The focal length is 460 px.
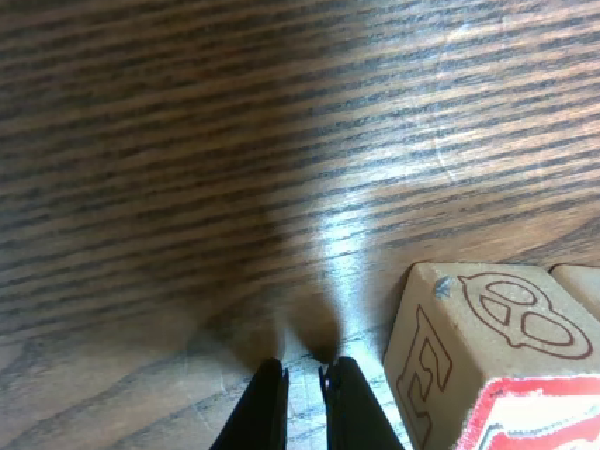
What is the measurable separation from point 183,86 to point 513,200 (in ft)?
0.20

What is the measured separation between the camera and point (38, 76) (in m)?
0.07

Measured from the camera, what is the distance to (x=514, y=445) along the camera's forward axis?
7.2 centimetres

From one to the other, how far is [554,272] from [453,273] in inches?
0.97

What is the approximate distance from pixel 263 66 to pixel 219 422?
3.12 inches

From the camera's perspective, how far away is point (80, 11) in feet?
0.21

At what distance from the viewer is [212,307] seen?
0.293 ft

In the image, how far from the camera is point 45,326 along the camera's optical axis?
0.285 feet

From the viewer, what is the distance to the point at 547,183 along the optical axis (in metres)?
0.09

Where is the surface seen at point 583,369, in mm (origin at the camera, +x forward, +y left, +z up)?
(68, -43, -22)

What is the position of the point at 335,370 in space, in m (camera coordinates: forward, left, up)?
(0.087, -0.007, -0.028)

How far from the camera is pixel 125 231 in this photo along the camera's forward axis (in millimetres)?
79

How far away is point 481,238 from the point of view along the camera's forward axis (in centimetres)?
8.9

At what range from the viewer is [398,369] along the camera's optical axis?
93 millimetres

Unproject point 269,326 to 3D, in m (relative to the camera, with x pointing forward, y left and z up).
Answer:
(0.093, 0.006, -0.021)

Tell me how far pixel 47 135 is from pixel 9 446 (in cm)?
7.4

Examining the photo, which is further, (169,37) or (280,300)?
(280,300)

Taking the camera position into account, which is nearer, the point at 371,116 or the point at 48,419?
the point at 371,116

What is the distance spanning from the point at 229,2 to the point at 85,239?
0.05m

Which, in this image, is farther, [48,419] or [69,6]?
[48,419]

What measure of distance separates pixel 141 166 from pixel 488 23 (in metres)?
0.06
